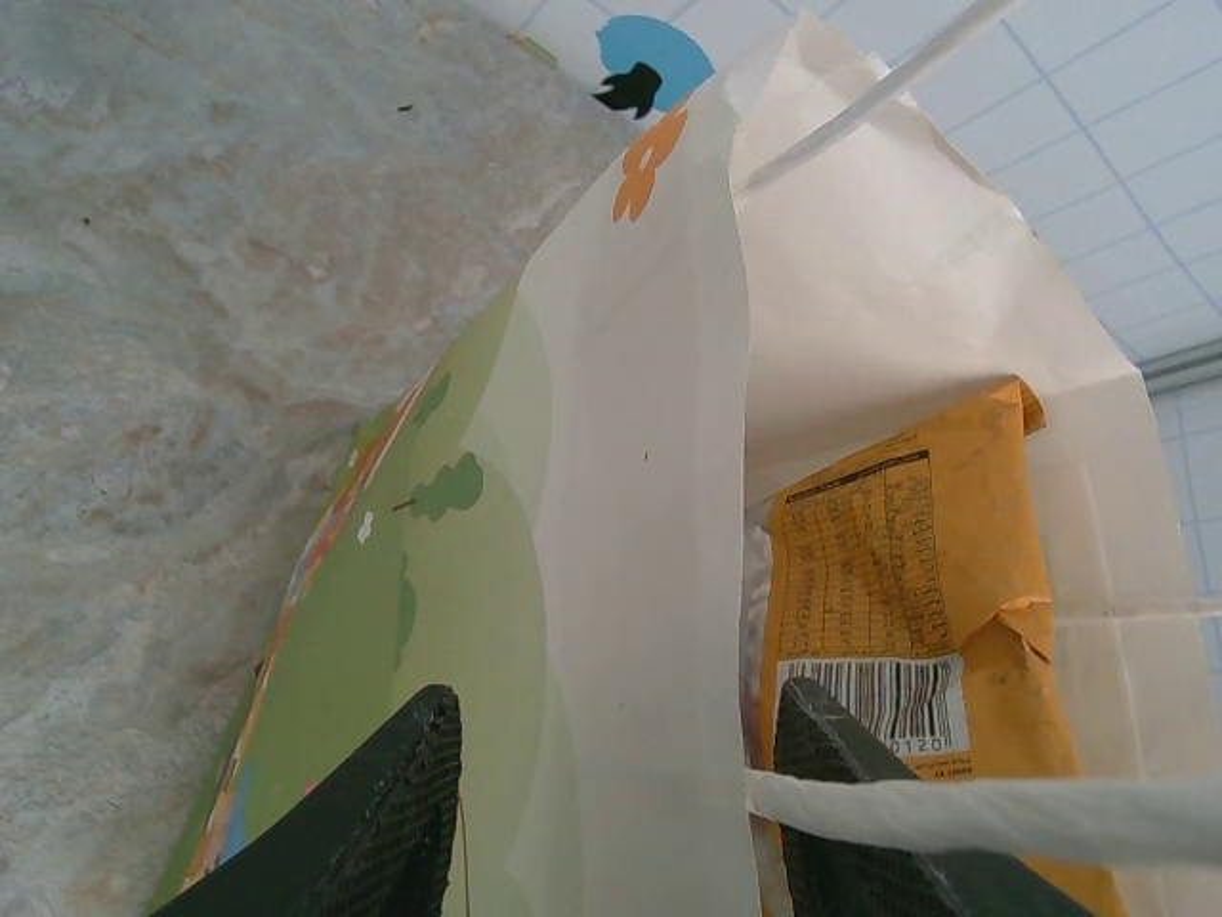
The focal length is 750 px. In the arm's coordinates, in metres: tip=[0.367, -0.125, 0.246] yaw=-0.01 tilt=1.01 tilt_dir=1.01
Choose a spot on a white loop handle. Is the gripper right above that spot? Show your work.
White loop handle: pixel (993, 812)
Where the gripper would land: (619, 719)
Offset right in the image ≈ 0.000 m
Offset up in the image ≈ -0.007 m
Image right, in the arm's axes = (cos(yaw), sin(yaw)) = (cos(-0.01), sin(-0.01)) = (1.000, -0.010)
Image up, in the arm's axes = (-sin(yaw), cos(yaw)) = (0.010, 1.000)
Move = offset right × image right + offset up × image up = 0.000 × (1.000, -0.010) + (-0.007) × (0.010, 1.000) = (0.000, -0.007) m
Target = tip + move = (0.367, -0.125) + (0.000, -0.007) = (0.367, -0.132) m
Length of the move = √(0.000² + (-0.007)²) = 0.007 m
Lined up (within 0.02 m)? 0.007 < 0.02, so yes
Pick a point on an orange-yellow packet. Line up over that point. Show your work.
Orange-yellow packet: pixel (894, 574)
Where the gripper would land: (619, 719)
Offset right in the image ≈ 0.112 m
Offset up in the image ≈ 0.034 m
Image right, in the arm's axes = (cos(yaw), sin(yaw)) = (cos(-0.01), sin(-0.01)) = (1.000, -0.010)
Image up, in the arm's axes = (-sin(yaw), cos(yaw)) = (0.010, 1.000)
Move = offset right × image right + offset up × image up = 0.112 × (1.000, -0.010) + 0.034 × (0.010, 1.000) = (0.112, 0.033) m
Target = tip + move = (0.367, -0.125) + (0.112, 0.033) = (0.479, -0.092) m
Length of the move = √(0.112² + 0.033²) = 0.117 m
Lined up already (within 0.02 m)? 0.117 ≥ 0.02, so no
